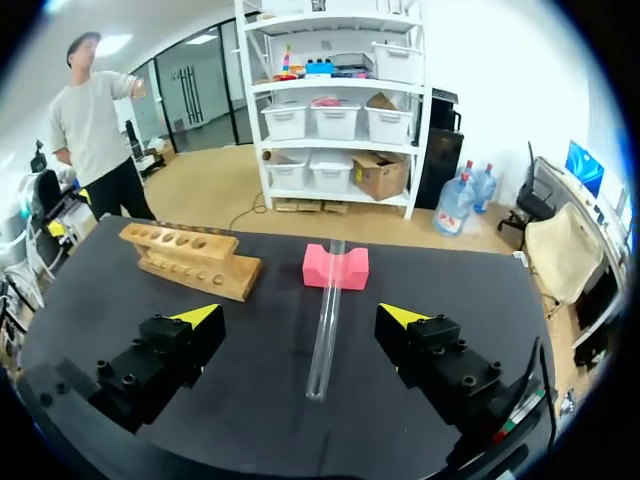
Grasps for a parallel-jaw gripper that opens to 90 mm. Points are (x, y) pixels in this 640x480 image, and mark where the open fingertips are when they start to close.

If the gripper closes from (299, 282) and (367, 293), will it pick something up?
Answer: Yes

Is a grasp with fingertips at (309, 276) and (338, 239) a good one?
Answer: No

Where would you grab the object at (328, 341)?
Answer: [[300, 280], [368, 288]]

